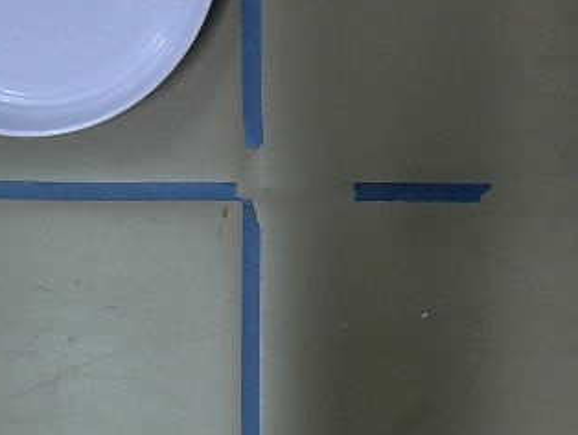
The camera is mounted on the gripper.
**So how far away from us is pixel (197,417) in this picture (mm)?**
479 millimeters

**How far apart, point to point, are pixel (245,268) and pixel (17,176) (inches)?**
5 inches

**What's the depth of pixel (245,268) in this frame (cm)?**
47 centimeters

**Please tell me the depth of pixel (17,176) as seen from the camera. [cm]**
46 centimeters

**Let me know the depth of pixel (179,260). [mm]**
469 millimeters

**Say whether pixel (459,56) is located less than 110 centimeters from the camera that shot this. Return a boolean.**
true

